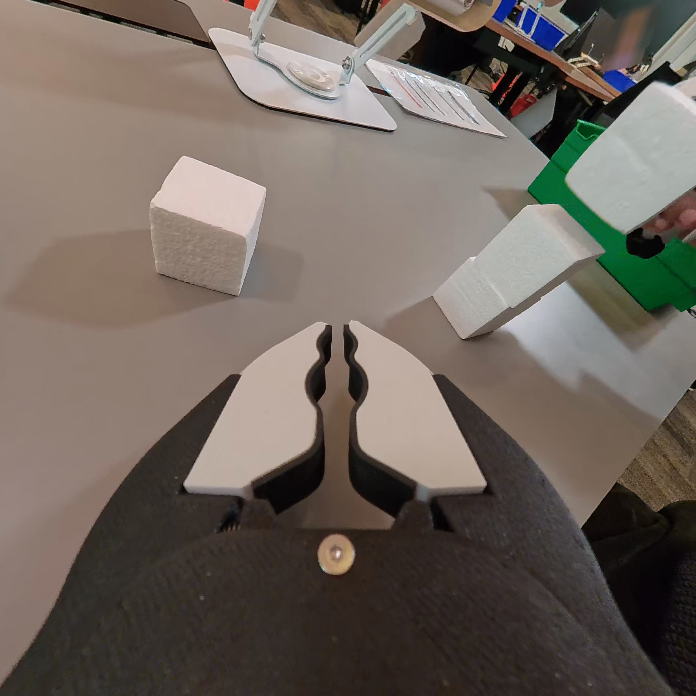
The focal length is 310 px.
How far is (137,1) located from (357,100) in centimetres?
27.3

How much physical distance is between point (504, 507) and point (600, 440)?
27.4 cm

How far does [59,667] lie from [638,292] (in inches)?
24.52

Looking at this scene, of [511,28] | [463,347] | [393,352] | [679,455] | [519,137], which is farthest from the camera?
[511,28]

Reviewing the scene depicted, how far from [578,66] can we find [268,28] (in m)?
3.671

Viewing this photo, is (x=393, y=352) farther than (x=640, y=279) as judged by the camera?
No

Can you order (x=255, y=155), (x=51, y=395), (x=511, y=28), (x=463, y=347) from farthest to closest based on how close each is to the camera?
(x=511, y=28)
(x=255, y=155)
(x=463, y=347)
(x=51, y=395)

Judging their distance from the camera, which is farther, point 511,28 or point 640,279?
point 511,28

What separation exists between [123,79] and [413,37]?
106.74 inches

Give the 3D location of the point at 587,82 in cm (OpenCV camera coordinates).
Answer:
(186.3, -206.1, 241.5)

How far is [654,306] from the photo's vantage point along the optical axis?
43.8 centimetres

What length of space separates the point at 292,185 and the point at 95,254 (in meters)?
0.171

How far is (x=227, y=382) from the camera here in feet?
0.297

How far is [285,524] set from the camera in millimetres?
143

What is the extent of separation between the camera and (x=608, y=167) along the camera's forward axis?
0.163 m

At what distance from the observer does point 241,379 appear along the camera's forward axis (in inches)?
3.63

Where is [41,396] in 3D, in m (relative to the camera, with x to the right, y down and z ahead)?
(-0.134, 0.021, 0.130)

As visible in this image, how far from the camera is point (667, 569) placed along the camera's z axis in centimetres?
23.6

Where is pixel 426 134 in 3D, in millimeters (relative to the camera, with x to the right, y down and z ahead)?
(122, -333, 480)

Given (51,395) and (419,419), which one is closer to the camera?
(419,419)

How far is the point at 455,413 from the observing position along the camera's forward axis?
0.082 m

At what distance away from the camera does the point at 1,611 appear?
0.321 feet

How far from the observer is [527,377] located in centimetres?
26.7
